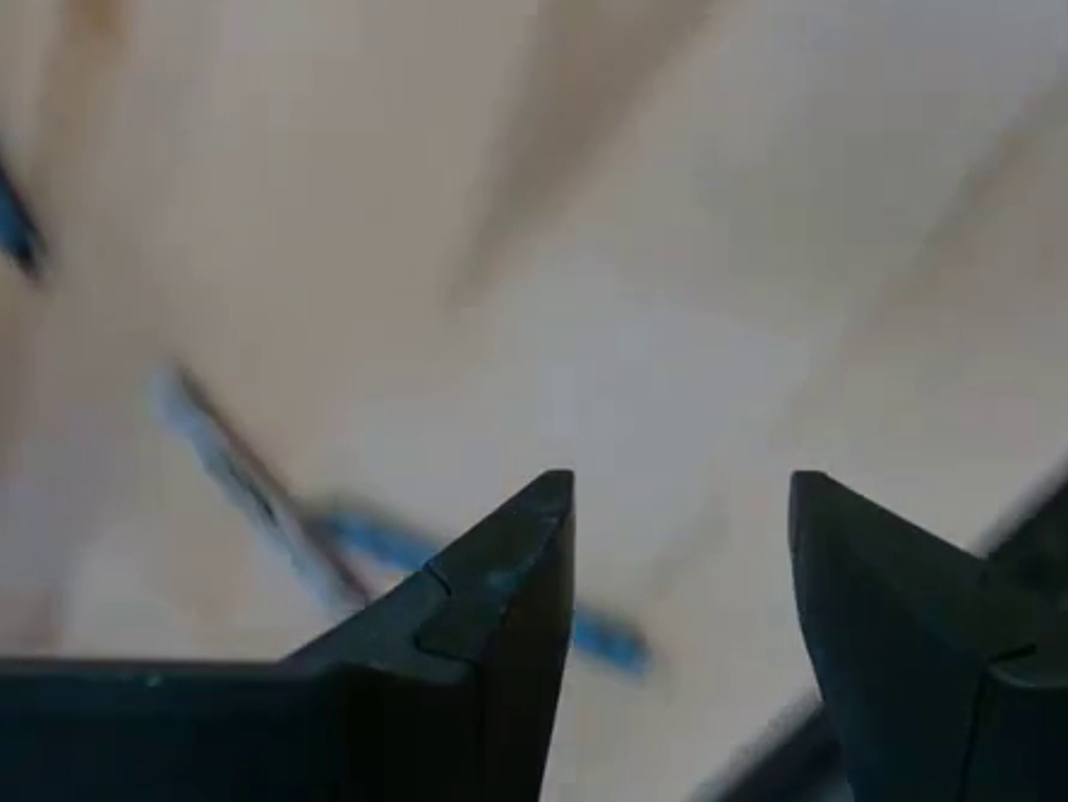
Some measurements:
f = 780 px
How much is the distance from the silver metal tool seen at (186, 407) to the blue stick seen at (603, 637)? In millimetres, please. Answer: Roughly 120 mm.
